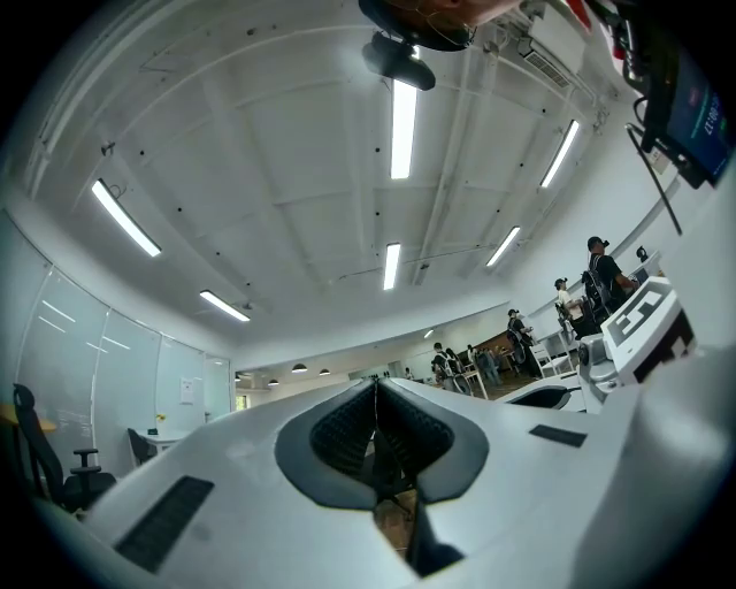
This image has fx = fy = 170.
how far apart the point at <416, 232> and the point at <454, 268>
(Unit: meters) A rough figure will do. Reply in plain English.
In the real scene, the point at <416, 232> and the point at <454, 268> are separated by 1.9 m, point to point.

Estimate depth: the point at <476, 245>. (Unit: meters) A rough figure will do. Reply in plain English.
Looking through the camera, the point at <476, 245> is about 3.8 m away.

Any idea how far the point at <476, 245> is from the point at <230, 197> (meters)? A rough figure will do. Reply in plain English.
A straight line from the point at <476, 245> to the point at <230, 197> would be 4.9 m long.

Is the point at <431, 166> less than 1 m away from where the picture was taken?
nope

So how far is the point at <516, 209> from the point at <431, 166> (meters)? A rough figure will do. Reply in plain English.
The 3D distance between the point at <516, 209> and the point at <431, 166> comes to 2.4 m.

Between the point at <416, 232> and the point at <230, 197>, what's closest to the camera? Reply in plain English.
Checking the point at <416, 232> against the point at <230, 197>, the one with less depth is the point at <230, 197>.

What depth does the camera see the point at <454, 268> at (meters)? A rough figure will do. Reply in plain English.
The estimated depth of the point at <454, 268> from the camera is 4.5 m.

